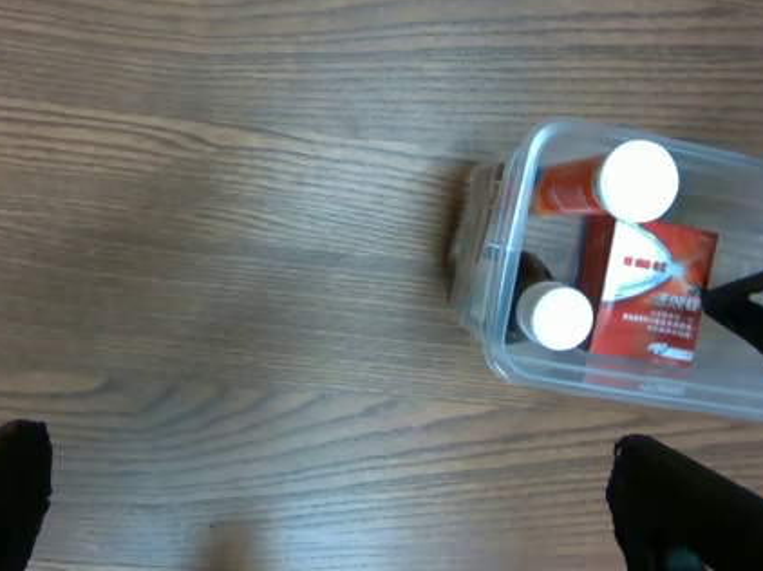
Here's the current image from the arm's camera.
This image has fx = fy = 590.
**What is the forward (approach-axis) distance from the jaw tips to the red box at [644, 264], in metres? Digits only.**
0.24

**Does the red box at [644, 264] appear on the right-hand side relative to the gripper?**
Yes

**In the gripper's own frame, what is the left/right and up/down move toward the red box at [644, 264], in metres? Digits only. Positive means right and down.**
0.19, 0.09

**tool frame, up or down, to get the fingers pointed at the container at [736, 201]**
down

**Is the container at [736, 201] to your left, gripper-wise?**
No

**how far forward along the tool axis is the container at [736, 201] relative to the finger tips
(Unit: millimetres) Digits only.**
305

